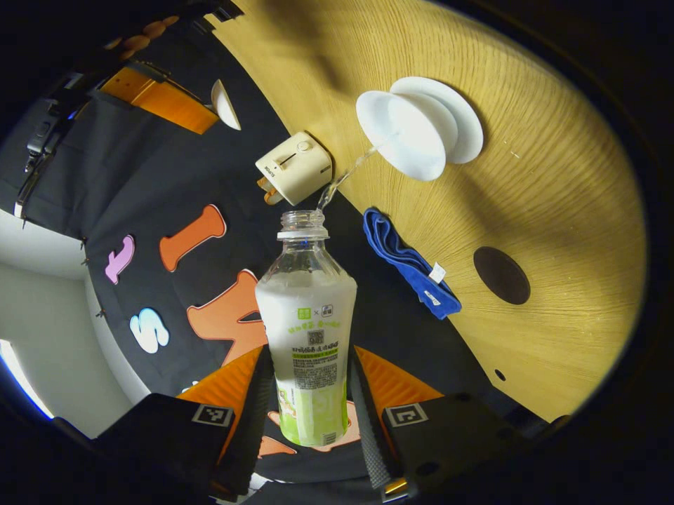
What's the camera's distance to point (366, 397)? 8.3 centimetres
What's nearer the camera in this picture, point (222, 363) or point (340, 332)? Point (340, 332)
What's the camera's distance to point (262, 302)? 10.4 centimetres
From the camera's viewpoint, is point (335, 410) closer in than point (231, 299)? Yes
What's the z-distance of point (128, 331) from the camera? 58.1 centimetres
